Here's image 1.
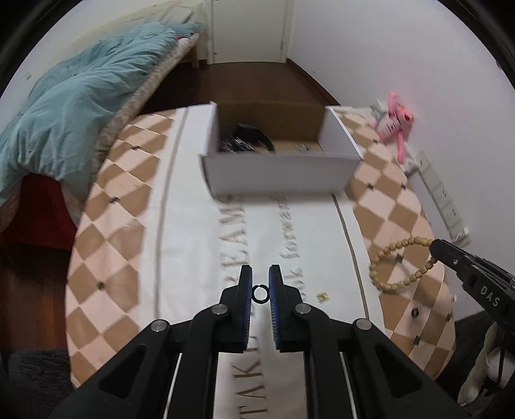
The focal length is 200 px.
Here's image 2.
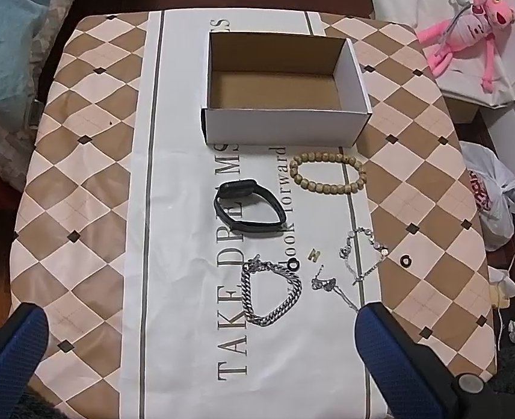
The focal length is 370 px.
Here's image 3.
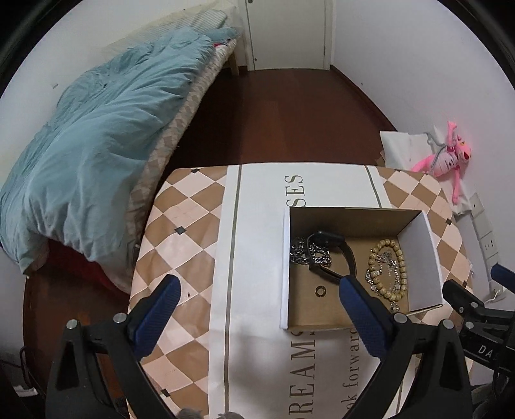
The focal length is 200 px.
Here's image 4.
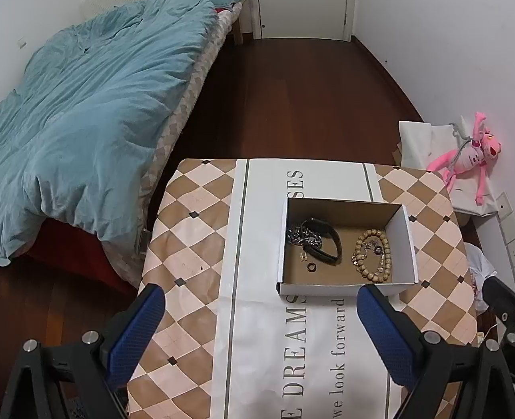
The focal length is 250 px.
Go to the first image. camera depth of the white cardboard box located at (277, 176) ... 22 cm
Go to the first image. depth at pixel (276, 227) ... 23 cm
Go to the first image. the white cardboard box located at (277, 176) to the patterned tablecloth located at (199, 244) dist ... 12 cm
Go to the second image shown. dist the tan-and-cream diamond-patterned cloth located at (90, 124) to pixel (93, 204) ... 11 cm
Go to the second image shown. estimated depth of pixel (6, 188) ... 55 cm
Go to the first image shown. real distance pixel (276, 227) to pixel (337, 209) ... 9 cm
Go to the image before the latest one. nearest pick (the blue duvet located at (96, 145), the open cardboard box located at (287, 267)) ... The open cardboard box
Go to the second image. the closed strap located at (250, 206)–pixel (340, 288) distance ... 13 cm
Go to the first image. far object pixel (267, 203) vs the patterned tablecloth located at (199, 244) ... Pixel (267, 203)
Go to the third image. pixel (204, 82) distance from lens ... 68 cm
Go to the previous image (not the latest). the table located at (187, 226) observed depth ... 29 cm
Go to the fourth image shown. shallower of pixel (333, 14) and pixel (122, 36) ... Pixel (122, 36)
